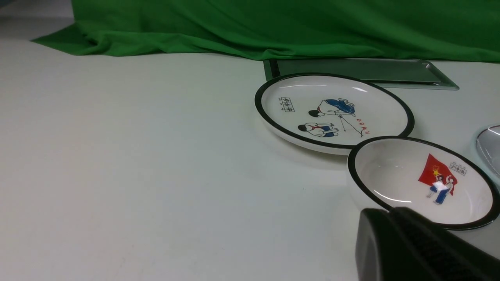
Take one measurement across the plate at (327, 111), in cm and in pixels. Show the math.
Actual span ~ 18.6 cm
Opposite edges: (254, 101), (413, 127)
Span in pixels = sqrt((413 - 254)**2 + (127 - 101)**2) = 161 px
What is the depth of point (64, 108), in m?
0.439
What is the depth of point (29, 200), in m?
0.308
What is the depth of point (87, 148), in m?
0.375
